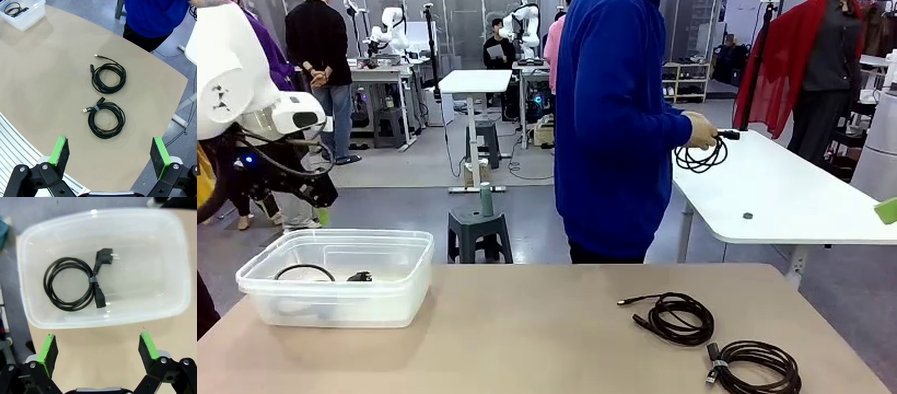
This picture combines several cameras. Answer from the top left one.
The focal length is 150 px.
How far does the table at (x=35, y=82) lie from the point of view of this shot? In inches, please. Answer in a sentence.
Measured from the camera, the table at (x=35, y=82) is 22.4 inches away.
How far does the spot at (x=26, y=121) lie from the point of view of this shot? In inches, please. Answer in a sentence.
Measured from the camera, the spot at (x=26, y=121) is 20.1 inches away.
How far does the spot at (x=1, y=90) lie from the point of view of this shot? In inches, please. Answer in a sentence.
Measured from the camera, the spot at (x=1, y=90) is 21.8 inches away.
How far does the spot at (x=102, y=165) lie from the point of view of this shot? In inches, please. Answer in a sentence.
Measured from the camera, the spot at (x=102, y=165) is 18.3 inches away.
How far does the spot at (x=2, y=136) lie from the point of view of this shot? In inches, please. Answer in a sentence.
Measured from the camera, the spot at (x=2, y=136) is 24.6 inches away.
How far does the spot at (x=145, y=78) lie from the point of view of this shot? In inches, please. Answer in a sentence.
Measured from the camera, the spot at (x=145, y=78) is 22.9 inches away.
